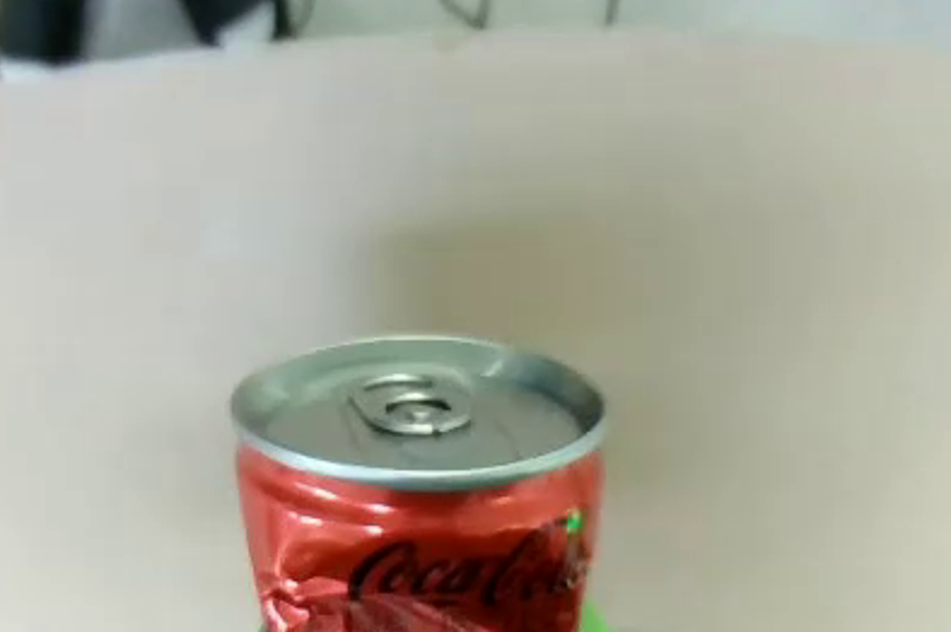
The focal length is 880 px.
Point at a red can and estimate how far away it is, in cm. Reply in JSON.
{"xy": [418, 471], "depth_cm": 10.7}
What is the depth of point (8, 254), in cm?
18.2
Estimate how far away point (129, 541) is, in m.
0.20
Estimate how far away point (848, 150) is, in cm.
17.0
